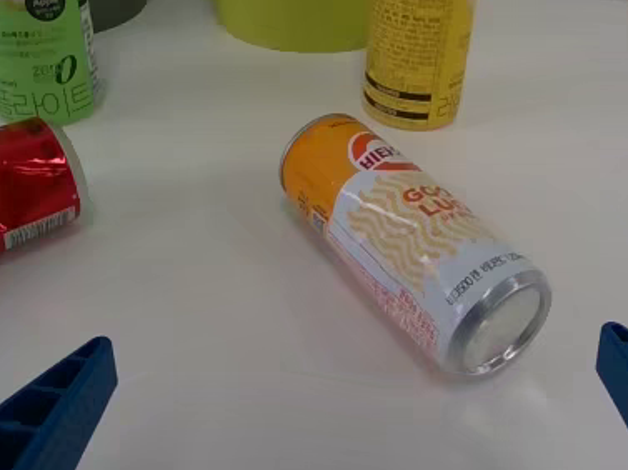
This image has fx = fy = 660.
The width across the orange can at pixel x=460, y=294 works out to 5 cm.
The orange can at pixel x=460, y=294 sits 23 cm from the camera.
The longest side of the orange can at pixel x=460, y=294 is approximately 14 cm.
